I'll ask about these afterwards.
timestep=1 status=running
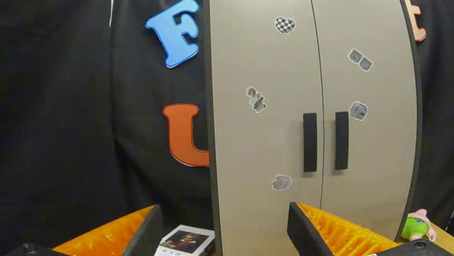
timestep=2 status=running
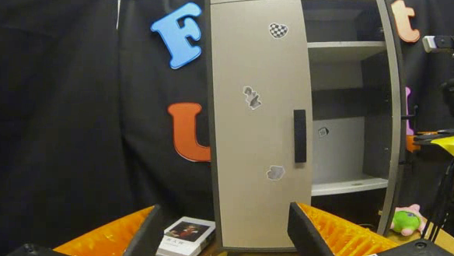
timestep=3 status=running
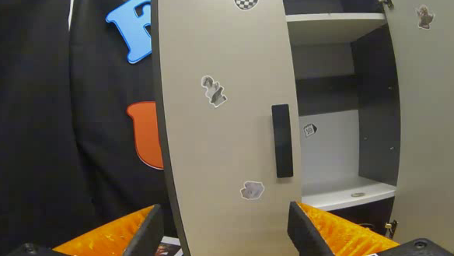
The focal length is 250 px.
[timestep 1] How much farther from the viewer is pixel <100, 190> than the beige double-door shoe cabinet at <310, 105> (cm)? 42.8 centimeters
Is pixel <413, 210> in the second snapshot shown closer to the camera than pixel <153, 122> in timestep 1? yes
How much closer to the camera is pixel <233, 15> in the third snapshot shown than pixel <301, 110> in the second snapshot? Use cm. 16.4 centimeters
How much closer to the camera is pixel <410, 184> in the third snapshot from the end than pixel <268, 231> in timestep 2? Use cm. 13.7 centimeters
